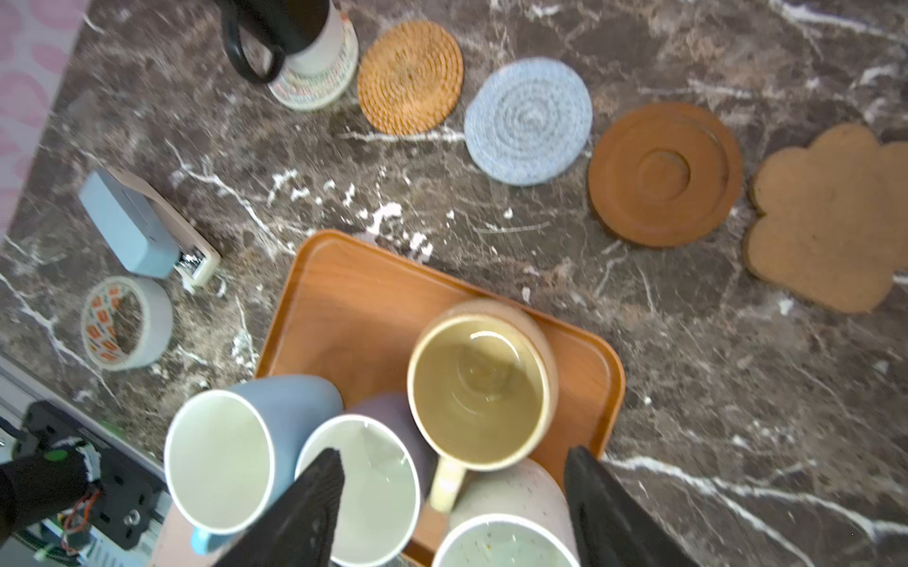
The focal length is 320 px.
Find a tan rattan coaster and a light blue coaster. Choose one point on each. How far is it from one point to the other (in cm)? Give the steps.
Tan rattan coaster: at (411, 69), depth ≈ 30.5 cm
Light blue coaster: at (528, 124), depth ≈ 27.8 cm
Difference across the image ≈ 12.2 cm
Depth difference = 30.5 − 27.8 = 2.7 cm
Total distance = √(difference across the image² + depth difference²) = √(12.2² + 2.7²) = 12.5 cm
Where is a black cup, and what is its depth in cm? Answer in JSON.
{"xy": [285, 24], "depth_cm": 26.2}
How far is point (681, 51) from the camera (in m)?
0.264
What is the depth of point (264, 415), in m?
0.200
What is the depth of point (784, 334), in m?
0.237
